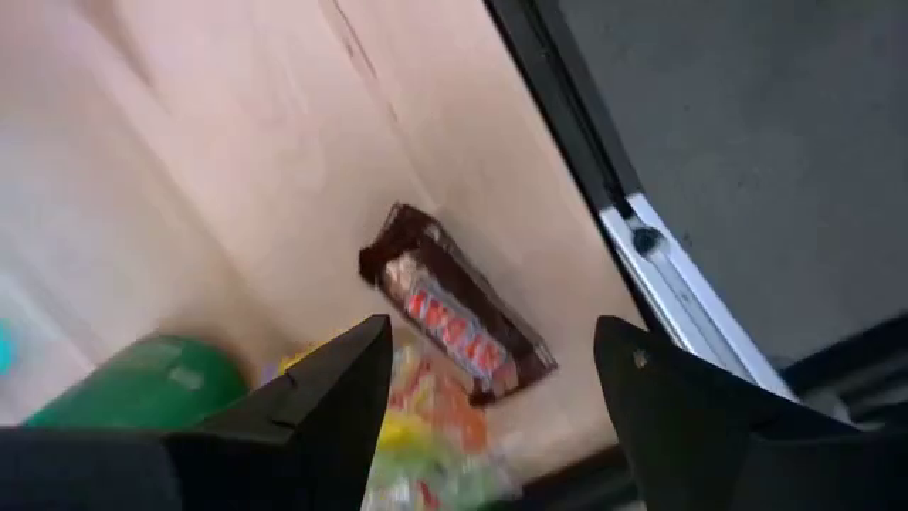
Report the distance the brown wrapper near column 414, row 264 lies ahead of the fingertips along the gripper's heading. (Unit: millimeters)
Approx. 72 millimeters
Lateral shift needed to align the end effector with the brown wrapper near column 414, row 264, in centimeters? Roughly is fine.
Left 3 centimeters
